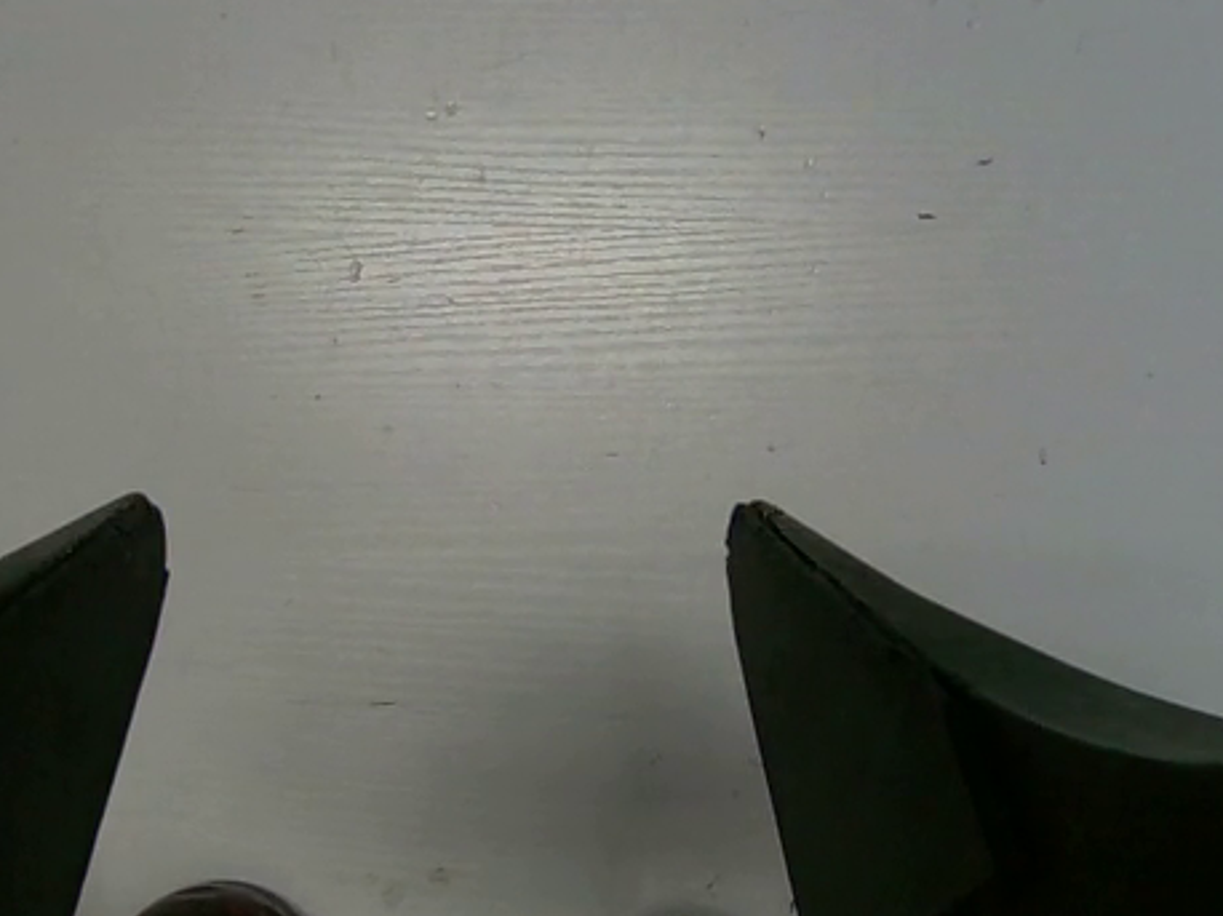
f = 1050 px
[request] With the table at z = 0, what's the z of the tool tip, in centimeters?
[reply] about 15.5 centimetres
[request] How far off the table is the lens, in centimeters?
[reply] about 30.2 centimetres
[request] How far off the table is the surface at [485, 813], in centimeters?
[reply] about 0.0 centimetres
